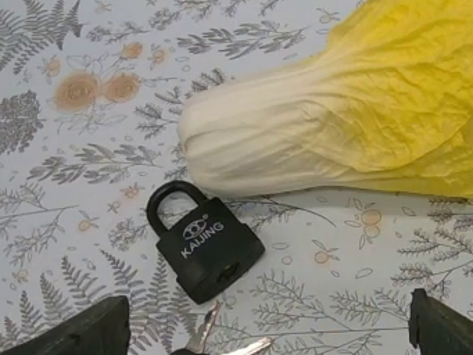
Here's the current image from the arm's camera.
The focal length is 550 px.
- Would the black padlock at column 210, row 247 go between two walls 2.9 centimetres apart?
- No.
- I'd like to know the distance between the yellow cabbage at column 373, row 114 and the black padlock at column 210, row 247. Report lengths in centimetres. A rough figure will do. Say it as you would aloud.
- Thirteen centimetres.
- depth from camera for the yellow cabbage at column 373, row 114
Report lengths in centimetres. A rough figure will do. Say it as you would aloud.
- Thirty centimetres.
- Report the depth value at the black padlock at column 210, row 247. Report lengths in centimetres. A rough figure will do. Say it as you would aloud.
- Thirty-four centimetres.
